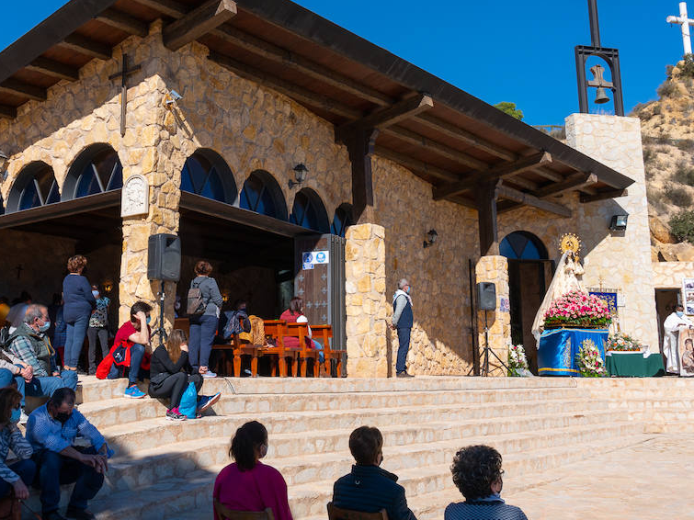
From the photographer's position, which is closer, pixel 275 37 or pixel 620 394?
pixel 275 37

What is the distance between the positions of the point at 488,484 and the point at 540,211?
1487cm

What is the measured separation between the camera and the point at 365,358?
36.7 ft

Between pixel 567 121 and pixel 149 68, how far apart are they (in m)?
12.4

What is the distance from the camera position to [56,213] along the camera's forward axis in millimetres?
9538

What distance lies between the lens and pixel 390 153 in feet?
43.9

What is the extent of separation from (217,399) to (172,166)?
9.32ft

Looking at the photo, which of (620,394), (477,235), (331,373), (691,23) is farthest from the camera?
(691,23)

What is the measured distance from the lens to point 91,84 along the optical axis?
29.9 feet

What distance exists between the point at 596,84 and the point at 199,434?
1492cm

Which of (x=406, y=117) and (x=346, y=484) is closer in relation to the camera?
(x=346, y=484)

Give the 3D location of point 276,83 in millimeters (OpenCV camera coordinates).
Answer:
(-956, -2387, 10044)

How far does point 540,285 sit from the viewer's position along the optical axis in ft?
67.7

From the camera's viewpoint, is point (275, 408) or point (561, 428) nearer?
point (275, 408)

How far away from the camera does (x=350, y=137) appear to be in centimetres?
1165

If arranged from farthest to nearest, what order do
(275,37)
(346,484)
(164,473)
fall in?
1. (275,37)
2. (164,473)
3. (346,484)

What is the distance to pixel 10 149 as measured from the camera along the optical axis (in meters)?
10.3

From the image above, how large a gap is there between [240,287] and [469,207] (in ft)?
17.9

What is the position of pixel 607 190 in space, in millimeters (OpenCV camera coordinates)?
(5590, -1539, 17006)

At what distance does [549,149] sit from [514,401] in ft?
16.4

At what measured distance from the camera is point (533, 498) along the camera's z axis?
7248mm

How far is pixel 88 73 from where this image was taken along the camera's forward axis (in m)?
9.16

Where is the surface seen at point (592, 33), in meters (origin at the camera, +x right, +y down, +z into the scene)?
(5.86, -5.46, 18.51)
